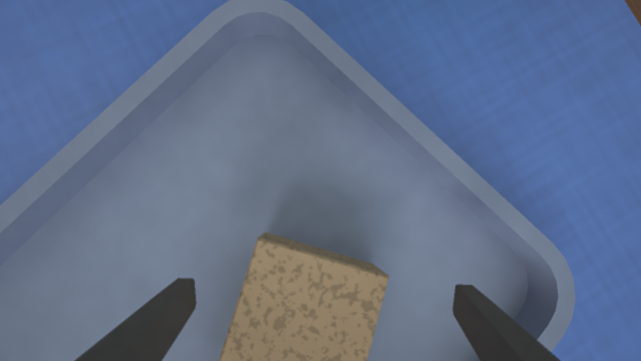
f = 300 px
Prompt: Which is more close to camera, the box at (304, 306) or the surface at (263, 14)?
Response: box at (304, 306)

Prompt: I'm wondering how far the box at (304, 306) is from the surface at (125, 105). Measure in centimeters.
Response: 10.7

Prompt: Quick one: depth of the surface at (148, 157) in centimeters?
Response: 13.7

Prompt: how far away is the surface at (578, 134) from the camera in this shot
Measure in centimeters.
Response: 15.6

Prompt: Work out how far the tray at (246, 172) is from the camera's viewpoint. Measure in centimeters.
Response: 13.9

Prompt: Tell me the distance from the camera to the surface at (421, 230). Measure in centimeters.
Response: 14.3

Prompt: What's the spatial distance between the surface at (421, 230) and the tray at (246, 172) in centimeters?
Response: 8.7

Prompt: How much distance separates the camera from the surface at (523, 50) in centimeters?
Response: 15.9

